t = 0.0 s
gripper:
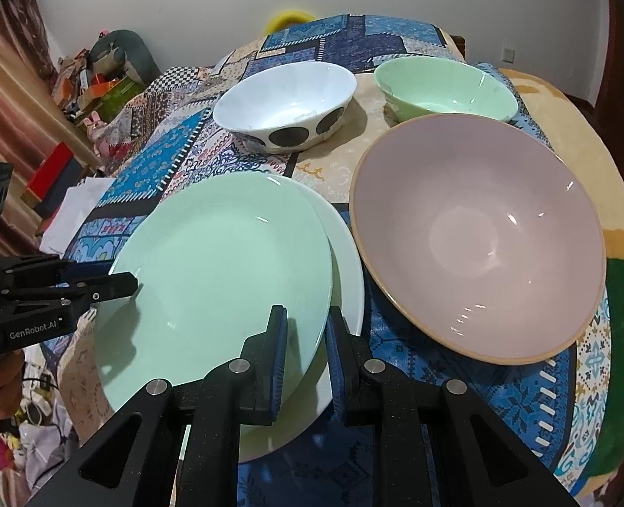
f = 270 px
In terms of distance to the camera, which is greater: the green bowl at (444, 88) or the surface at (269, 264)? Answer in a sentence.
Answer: The green bowl at (444, 88) lies farther out.
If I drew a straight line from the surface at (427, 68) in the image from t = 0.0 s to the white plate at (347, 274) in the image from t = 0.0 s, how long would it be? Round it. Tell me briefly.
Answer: Roughly 27 centimeters.
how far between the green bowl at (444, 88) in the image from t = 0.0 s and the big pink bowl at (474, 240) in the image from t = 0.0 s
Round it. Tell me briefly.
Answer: Roughly 20 centimeters.
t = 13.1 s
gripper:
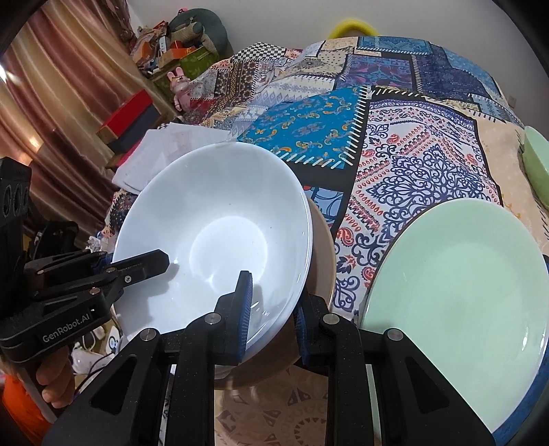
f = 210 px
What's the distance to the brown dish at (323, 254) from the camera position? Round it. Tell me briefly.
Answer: About 13 centimeters from the camera.
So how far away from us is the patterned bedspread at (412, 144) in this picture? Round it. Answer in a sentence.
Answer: It's 18 centimeters away.
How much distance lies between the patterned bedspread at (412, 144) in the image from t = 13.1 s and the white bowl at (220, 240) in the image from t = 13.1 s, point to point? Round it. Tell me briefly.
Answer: Straight line: 22 centimeters.
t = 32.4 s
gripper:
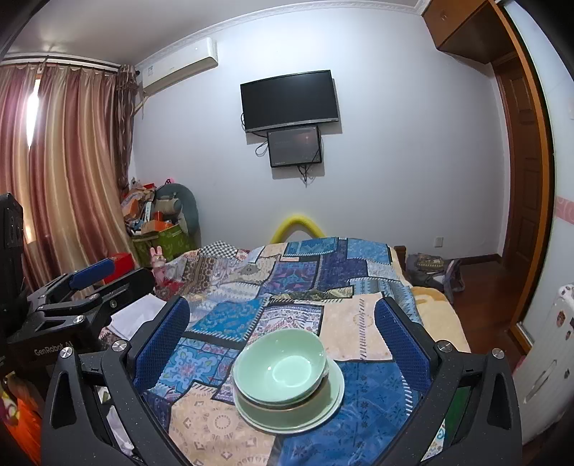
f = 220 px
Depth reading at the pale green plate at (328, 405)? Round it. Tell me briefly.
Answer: Approximately 27 centimeters.
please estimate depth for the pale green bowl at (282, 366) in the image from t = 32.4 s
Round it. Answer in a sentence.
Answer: The pale green bowl at (282, 366) in the image from t = 32.4 s sits about 34 centimeters away.
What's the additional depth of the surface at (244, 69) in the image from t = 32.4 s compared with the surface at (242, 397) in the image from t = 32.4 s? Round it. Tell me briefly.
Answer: Approximately 120 centimeters.
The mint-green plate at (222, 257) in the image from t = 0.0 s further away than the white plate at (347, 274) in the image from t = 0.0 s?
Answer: yes
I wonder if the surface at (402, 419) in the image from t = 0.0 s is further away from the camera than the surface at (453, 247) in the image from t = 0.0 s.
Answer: no
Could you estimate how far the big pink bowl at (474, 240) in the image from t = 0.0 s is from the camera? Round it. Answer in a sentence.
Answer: I'd estimate 15 centimeters.
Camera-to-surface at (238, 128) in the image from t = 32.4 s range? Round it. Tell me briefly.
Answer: Depth: 166 centimeters.
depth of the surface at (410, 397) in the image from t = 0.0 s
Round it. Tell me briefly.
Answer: Depth: 6 centimeters.
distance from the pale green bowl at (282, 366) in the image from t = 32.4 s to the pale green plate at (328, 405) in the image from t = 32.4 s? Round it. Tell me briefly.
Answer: Best guess: 11 centimeters.
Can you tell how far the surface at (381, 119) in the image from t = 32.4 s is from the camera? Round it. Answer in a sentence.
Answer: It's about 141 centimeters away.
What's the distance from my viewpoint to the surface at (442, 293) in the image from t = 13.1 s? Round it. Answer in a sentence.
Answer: That's 10 centimeters.
